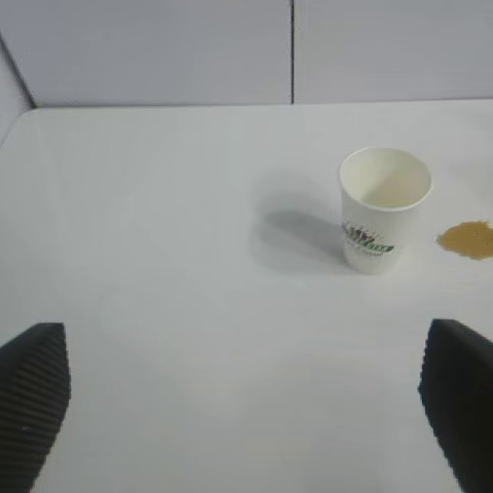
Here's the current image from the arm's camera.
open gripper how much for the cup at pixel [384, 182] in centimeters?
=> 6.8
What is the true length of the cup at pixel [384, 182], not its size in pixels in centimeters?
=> 12.6
